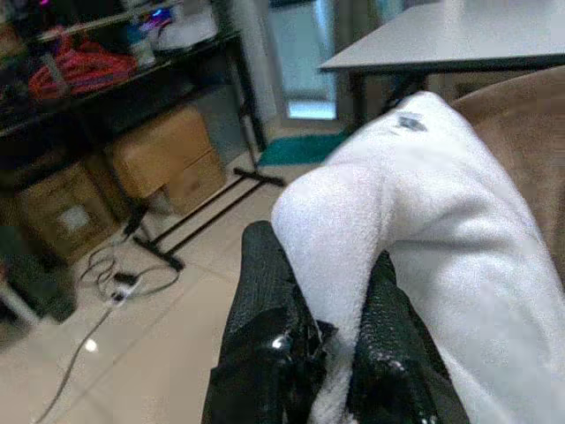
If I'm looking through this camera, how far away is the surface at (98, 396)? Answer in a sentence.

The photo places the surface at (98, 396) at a depth of 1033 millimetres.

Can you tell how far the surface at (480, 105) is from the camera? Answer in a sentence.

The camera is separated from the surface at (480, 105) by 517 millimetres.

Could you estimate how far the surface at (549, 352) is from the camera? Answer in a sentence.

The surface at (549, 352) has a depth from the camera of 96 millimetres.

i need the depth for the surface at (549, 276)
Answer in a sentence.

The z-distance from the camera to the surface at (549, 276) is 108 millimetres.

